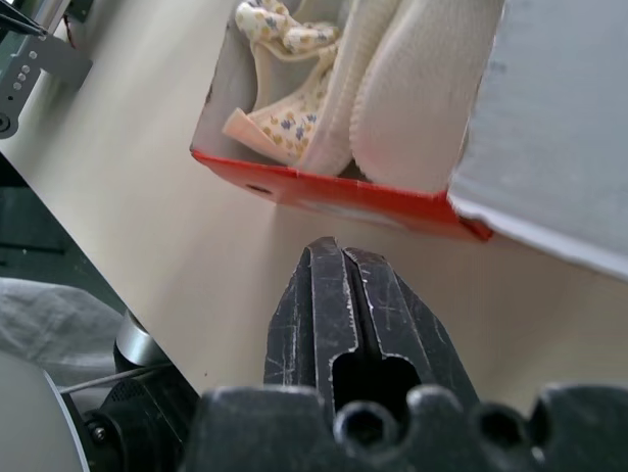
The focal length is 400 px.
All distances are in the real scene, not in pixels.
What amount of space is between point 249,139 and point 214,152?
0.020m

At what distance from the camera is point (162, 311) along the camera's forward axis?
0.926 ft

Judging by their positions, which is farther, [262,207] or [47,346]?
[47,346]

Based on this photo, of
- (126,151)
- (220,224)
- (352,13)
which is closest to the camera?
(352,13)

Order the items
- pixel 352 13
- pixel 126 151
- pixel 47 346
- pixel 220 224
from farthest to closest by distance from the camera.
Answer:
pixel 47 346 > pixel 126 151 > pixel 220 224 > pixel 352 13

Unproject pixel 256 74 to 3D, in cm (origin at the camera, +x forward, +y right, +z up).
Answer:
(23.3, -3.3, 9.3)

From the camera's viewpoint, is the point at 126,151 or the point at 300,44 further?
the point at 126,151

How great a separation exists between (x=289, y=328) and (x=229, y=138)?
175 millimetres

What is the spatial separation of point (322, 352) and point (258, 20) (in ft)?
0.679

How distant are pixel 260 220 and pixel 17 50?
0.371 metres

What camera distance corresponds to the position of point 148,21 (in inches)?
16.38

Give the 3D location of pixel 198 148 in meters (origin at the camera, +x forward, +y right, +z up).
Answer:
(0.212, -0.060, 0.046)

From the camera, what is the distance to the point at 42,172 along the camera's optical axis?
17.92 inches

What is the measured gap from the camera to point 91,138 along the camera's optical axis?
0.415 meters

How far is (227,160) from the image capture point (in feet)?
0.618

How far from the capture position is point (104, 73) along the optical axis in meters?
0.439

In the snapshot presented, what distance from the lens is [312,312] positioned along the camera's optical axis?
6.7cm

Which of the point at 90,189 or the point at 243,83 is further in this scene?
the point at 90,189

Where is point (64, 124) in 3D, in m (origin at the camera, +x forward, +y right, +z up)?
(0.457, -0.283, 0.127)

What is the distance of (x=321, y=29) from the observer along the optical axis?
0.710 ft

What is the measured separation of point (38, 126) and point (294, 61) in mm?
423

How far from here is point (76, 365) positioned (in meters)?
0.695

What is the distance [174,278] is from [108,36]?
13.29 inches
